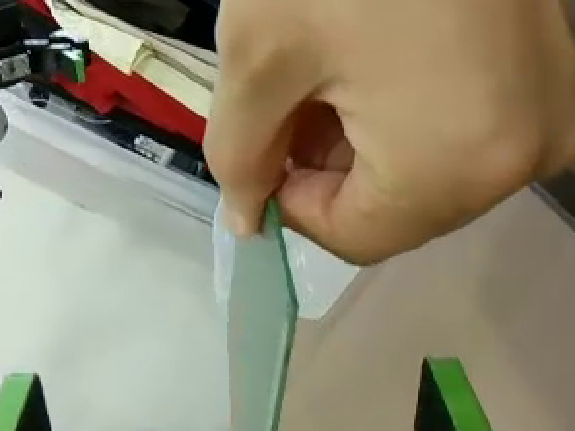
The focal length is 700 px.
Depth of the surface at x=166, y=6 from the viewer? The surface at x=166, y=6 sits about 169.2 cm away.
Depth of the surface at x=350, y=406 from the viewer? The surface at x=350, y=406 sits about 55.6 cm away.
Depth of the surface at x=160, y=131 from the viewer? The surface at x=160, y=131 sits about 210.2 cm away.
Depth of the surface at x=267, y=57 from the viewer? The surface at x=267, y=57 sits about 15.9 cm away.
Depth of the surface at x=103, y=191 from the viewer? The surface at x=103, y=191 sits about 194.1 cm away.
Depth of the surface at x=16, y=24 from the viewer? The surface at x=16, y=24 sits about 64.9 cm away.
